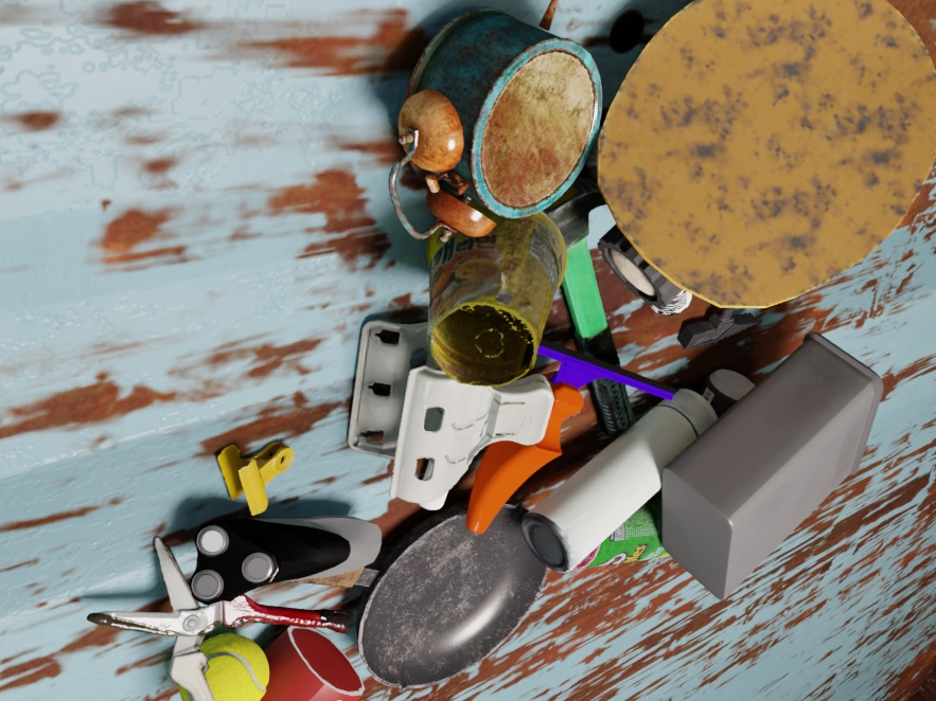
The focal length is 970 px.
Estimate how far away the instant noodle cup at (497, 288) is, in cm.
64.3
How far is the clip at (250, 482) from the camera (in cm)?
68.2
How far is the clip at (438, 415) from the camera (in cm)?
70.5
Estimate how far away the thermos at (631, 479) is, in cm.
94.0
